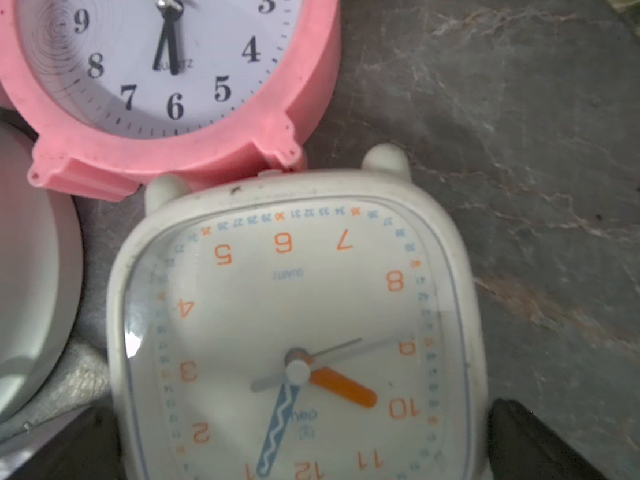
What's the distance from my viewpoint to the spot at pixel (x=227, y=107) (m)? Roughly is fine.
Around 0.11 metres
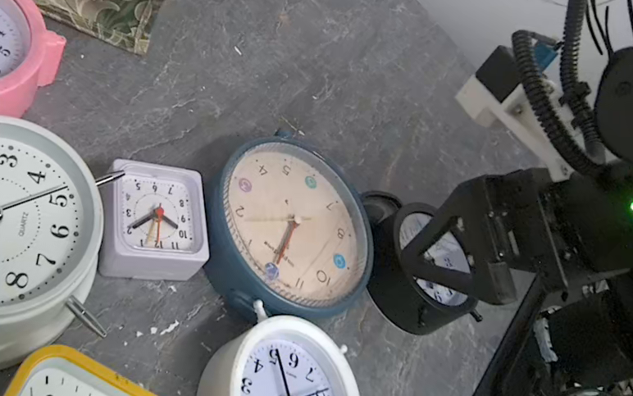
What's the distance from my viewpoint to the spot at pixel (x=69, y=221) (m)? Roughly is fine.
Around 0.27 metres
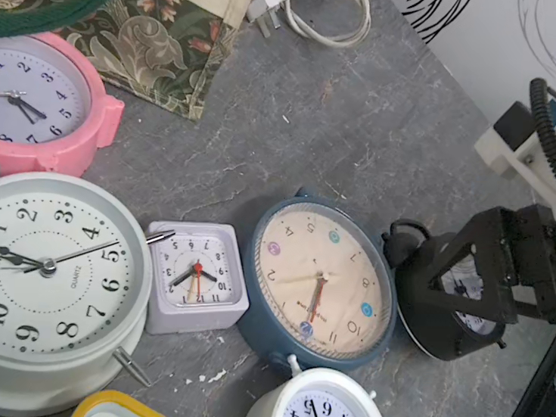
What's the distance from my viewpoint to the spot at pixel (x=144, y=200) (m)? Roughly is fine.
Around 0.37 metres
